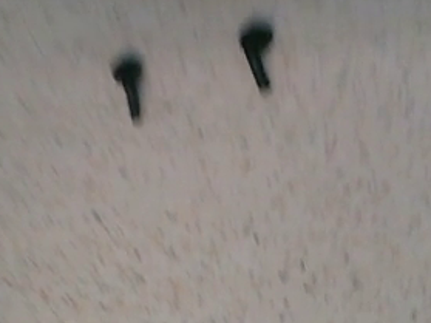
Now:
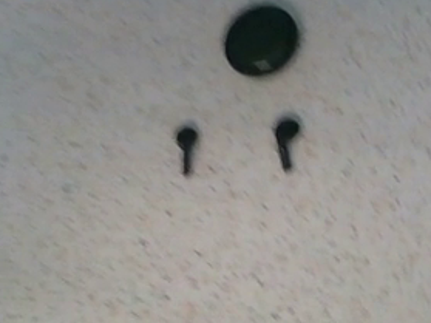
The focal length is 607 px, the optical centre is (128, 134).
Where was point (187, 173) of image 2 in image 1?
[137, 117]
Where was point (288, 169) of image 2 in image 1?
[265, 88]
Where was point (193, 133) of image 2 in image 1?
[135, 64]
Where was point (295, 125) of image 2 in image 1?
[265, 31]
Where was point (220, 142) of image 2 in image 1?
[171, 70]
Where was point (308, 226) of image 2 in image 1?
[304, 156]
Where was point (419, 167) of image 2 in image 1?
out of view
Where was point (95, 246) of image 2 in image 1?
[35, 232]
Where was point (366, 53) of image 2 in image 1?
out of view
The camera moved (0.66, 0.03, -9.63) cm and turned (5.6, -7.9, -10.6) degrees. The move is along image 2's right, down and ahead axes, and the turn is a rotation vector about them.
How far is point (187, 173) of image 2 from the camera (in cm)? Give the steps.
Match in image 1: (137, 117)
Lens distortion: small
Corrected for the turn = (137, 117) rotated by (-5.6, 7.9, 10.6) degrees = (219, 186)
Disparity in x = 219 − 187 = 32 px
Pixels from centre = 219 − 128 = 91 px
Depth = (focal length × move right − pixels from centre × move ahead) / disparity = (607 × 0.66 − 91 × (-9.63)) / 32 = (400.62 − (-876.33)) / 32 = 1276.95 / 32 = 39.9 cm
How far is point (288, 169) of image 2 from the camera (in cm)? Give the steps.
Match in image 1: (265, 88)
Lens distortion: small
Corrected for the turn = (265, 88) rotated by (-5.6, 7.9, 10.6) degrees = (357, 182)
Disparity in x = 357 − 288 = 69 px
Pixels from centre = 357 − 128 = 229 px
Depth = (focal length × move right − pixels from centre × move ahead) / disparity = (607 × 0.66 − 229 × (-9.63)) / 69 = (400.62 − (-2205.27)) / 69 = 2605.89 / 69 = 37.8 cm
